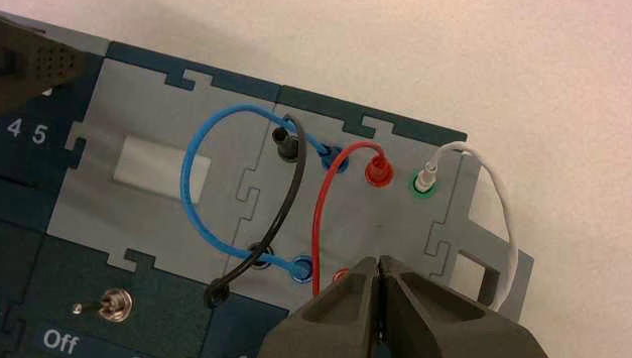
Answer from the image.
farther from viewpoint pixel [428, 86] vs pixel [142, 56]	pixel [428, 86]
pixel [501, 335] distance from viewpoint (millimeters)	78
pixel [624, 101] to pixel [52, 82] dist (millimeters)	348
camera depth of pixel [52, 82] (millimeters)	216
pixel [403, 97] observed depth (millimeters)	307
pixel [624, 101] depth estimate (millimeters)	283
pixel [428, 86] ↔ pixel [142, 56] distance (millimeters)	186
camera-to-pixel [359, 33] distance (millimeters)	318
